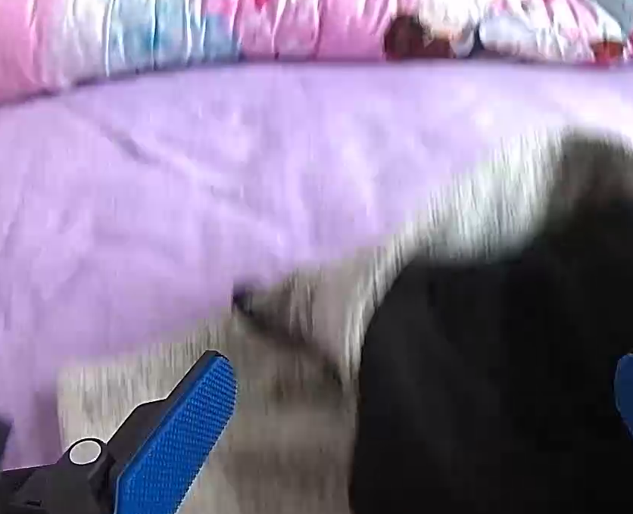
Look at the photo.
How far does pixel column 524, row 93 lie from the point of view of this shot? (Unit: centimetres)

60.2 centimetres.

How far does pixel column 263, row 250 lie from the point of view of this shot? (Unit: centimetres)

40.8 centimetres.

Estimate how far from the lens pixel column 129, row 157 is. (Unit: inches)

20.1 inches.

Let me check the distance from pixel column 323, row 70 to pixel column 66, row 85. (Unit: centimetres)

41.7 centimetres.

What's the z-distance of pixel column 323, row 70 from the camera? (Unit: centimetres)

65.0 centimetres.

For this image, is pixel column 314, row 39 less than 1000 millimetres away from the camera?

Yes.

